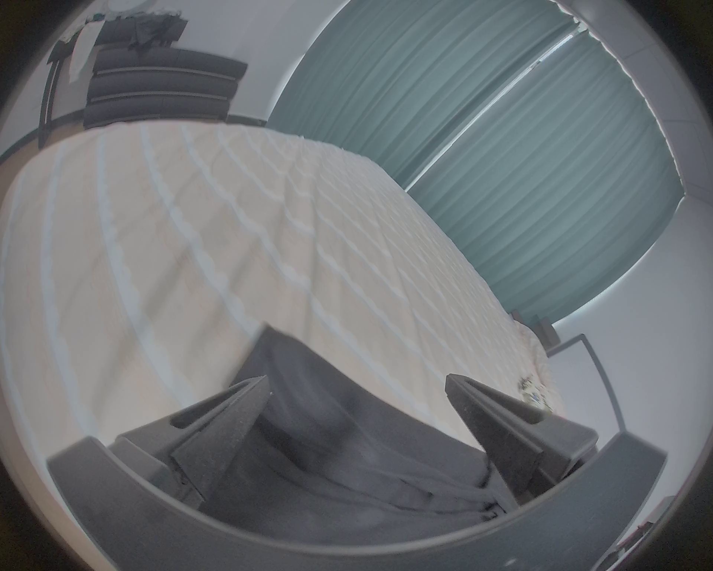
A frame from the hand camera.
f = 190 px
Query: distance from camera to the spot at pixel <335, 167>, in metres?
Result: 0.545
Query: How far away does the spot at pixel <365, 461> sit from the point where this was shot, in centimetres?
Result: 13.0
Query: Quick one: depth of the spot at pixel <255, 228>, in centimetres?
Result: 21.8
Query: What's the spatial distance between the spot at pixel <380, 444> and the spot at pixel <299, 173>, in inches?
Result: 18.7
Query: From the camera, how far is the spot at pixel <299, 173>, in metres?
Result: 0.373
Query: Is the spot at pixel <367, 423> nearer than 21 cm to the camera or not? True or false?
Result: true
